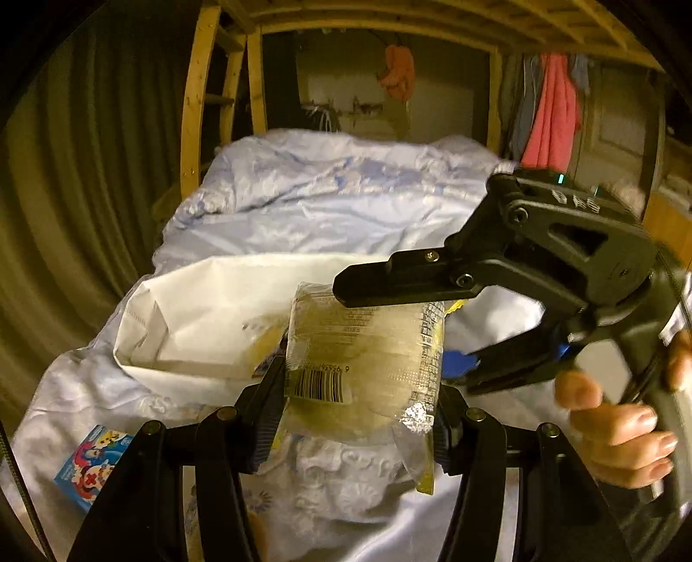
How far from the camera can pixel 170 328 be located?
0.274m

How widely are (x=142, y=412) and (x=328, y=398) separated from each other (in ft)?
0.765

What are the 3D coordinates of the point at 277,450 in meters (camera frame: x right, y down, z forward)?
(-0.061, 0.132, 0.190)

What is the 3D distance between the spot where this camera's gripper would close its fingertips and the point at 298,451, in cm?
11.8

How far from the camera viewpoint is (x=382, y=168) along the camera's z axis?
1.807ft

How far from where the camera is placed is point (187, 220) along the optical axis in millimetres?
508

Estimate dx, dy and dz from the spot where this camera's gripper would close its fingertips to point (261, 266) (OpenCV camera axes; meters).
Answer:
(-0.101, -0.066, 0.157)

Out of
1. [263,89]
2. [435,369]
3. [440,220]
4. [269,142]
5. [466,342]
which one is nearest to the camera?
[435,369]

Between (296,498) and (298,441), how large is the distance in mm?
56

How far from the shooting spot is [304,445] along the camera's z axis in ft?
0.632

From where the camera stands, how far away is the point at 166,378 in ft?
0.590

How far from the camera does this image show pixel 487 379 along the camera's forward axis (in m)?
0.123

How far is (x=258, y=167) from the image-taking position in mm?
521

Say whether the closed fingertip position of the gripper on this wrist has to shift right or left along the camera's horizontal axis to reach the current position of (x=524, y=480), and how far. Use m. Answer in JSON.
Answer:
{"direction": "right", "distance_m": 0.052}

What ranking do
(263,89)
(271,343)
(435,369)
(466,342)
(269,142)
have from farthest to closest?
1. (263,89)
2. (269,142)
3. (466,342)
4. (271,343)
5. (435,369)

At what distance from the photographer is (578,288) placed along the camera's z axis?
0.224ft

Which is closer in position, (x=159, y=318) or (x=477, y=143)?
(x=159, y=318)

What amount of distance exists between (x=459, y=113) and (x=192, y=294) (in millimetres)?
2969

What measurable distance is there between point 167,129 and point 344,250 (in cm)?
183.9

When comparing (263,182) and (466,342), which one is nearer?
(466,342)

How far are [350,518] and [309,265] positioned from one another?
0.816 ft

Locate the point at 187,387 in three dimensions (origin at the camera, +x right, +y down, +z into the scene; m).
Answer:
(-0.140, 0.080, 0.187)

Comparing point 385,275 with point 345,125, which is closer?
point 385,275

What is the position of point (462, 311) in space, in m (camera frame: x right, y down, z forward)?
(0.142, 0.023, 0.320)

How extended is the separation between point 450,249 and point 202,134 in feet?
2.750

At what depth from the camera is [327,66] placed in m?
1.766

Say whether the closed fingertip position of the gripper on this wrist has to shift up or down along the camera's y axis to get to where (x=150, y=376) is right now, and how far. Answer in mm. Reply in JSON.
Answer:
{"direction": "down", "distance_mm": 38}
